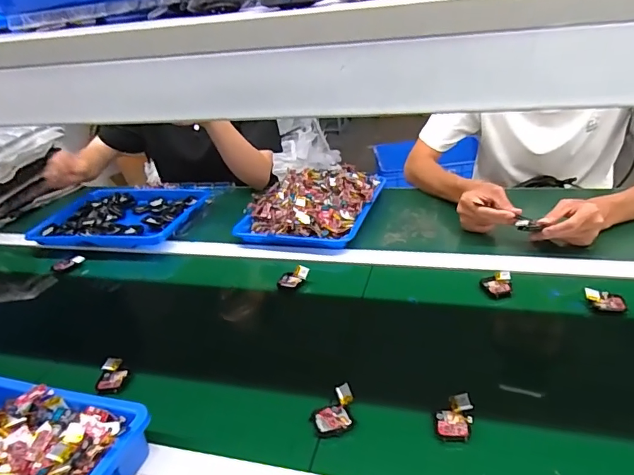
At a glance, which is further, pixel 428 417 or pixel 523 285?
pixel 523 285

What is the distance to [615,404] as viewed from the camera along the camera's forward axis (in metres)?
1.062

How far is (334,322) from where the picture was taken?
1.311m

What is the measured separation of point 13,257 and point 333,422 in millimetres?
944

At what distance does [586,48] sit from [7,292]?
1235mm

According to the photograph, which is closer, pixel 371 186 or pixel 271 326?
pixel 371 186

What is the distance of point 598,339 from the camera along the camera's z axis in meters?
1.085

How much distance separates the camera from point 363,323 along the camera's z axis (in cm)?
126.2

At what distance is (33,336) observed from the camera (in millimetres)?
1279

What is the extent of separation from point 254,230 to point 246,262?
0.165m

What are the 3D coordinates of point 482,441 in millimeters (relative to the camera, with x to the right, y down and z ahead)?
(172, 213, 462)

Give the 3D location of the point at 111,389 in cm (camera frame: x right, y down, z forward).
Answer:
(-26.3, 19.5, 58.8)

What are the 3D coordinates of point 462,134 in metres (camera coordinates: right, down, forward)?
(0.322, -0.227, 1.007)

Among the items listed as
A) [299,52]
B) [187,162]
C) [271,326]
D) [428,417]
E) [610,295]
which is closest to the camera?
[299,52]

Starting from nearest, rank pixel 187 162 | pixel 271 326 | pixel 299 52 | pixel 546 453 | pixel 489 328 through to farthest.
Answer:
pixel 299 52, pixel 546 453, pixel 489 328, pixel 187 162, pixel 271 326

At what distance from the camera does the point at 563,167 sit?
0.978 m

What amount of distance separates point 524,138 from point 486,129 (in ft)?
0.276

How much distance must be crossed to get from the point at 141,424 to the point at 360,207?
55.7 centimetres

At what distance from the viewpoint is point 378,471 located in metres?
0.466

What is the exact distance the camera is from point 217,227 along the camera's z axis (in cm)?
98.8

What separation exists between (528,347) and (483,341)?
0.115 metres

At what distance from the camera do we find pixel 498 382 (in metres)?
1.033

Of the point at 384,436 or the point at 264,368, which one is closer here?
the point at 384,436
